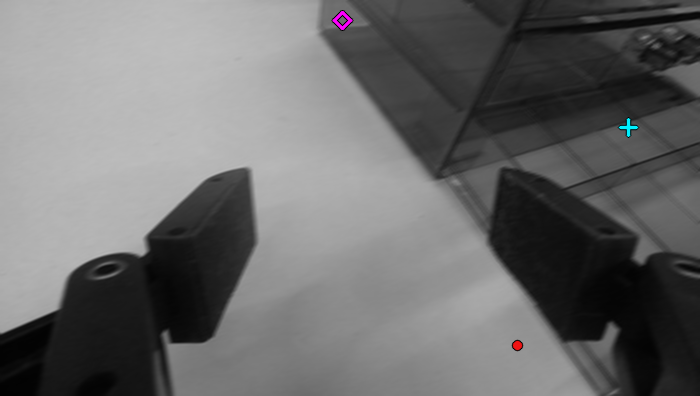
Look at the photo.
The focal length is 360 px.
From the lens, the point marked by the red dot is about 12 cm away.
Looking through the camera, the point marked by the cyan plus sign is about 22 cm away.
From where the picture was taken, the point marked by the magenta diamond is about 20 cm away.
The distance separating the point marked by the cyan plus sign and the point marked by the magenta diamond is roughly 19 cm.
